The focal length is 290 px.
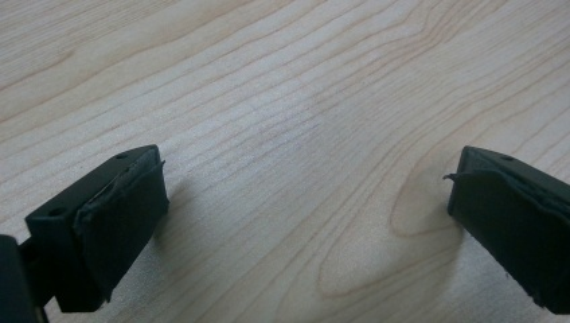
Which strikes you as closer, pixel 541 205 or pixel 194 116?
pixel 541 205

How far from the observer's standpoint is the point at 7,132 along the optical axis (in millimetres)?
115

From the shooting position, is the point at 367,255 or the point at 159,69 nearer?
the point at 367,255

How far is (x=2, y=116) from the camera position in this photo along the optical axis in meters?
0.117

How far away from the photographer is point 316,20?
13.9cm

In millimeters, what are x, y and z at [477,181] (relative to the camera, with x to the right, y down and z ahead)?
(52, 5, 78)

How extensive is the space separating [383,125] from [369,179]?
25mm

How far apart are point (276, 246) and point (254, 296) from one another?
0.056 ft

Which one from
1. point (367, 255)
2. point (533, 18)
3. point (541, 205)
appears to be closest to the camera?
point (541, 205)

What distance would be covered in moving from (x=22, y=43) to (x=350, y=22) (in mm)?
150

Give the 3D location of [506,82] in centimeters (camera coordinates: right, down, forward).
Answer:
(9.8, -3.5, 12.8)

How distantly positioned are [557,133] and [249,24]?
0.140 metres

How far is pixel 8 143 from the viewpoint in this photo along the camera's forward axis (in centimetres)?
11.3

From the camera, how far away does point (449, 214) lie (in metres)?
0.105

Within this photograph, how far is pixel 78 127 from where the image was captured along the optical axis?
0.381ft

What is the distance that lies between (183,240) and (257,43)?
9.0 cm

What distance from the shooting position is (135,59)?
129 mm

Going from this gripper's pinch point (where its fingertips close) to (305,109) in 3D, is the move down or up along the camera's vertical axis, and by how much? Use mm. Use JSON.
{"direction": "up", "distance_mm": 23}

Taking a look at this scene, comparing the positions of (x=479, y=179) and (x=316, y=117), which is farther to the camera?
(x=316, y=117)

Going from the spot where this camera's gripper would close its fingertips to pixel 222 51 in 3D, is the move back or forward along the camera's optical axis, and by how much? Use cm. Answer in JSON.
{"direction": "forward", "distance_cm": 1.9}

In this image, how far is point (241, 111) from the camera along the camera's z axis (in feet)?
0.394

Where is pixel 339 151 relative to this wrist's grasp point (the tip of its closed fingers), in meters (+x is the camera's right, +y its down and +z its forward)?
(0.011, -0.006, 0.003)

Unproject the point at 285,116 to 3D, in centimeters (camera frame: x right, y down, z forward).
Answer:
(0.0, -1.9, 12.0)

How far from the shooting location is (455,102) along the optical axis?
4.86 inches

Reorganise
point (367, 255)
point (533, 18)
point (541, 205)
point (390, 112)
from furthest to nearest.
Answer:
point (533, 18) > point (390, 112) > point (367, 255) > point (541, 205)

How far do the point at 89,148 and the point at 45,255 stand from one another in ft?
0.221

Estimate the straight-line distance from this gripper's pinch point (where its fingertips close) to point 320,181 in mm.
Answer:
7
